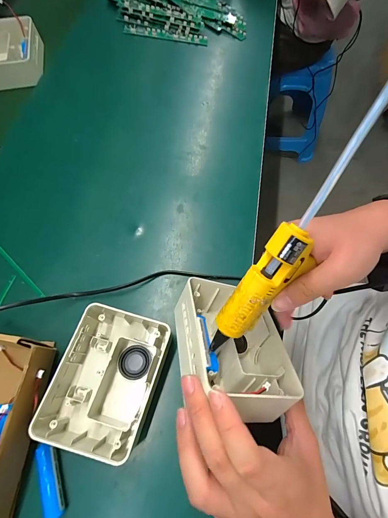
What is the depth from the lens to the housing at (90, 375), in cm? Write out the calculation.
Opposite edges: (124, 310), (76, 454)
Real span across the view ~ 17.5 cm
Span in the image = sqrt((124 - 76)**2 + (454 - 310)**2) = 152 px
Focal length ~ 280 px
Distance from the camera = focal length * real span / span in the image = 280 * 17.5 / 152 = 32.2 cm
